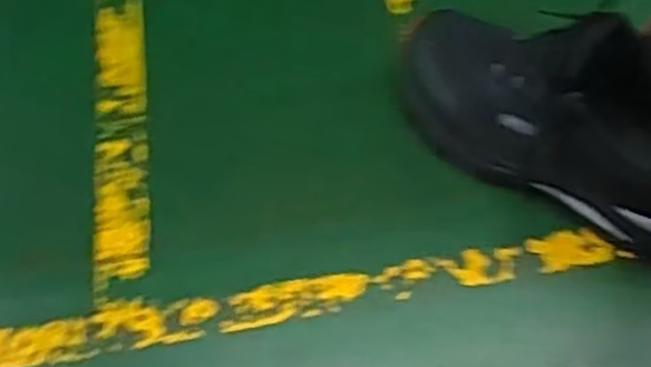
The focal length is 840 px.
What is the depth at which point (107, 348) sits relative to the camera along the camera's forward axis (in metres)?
0.652

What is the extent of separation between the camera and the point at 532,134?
66.2 cm

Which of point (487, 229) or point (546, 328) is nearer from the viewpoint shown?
point (546, 328)

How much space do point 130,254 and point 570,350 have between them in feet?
1.180

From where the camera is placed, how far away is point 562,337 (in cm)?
65.3

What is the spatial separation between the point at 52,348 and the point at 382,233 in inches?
11.46

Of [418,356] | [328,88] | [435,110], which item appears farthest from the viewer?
[328,88]

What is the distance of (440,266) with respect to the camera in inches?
26.68

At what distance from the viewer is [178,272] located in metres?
0.694

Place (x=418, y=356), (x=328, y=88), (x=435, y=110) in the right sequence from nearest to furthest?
1. (x=418, y=356)
2. (x=435, y=110)
3. (x=328, y=88)

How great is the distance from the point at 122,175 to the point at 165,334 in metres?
0.156

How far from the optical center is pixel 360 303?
66.5cm

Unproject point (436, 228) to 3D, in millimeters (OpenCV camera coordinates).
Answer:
(102, 41, 764)

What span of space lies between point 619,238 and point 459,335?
0.154 m

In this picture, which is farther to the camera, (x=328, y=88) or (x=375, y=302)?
(x=328, y=88)

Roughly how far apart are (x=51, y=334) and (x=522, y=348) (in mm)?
364

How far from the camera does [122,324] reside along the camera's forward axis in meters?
0.663

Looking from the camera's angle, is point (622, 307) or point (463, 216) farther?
point (463, 216)

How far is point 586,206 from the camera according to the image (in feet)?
2.172

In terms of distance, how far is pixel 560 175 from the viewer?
655mm

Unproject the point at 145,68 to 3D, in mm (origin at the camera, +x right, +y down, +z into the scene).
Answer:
(-170, -108, 803)

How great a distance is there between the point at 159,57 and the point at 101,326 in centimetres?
27.4

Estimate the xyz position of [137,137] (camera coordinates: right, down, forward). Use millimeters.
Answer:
(-169, -41, 768)
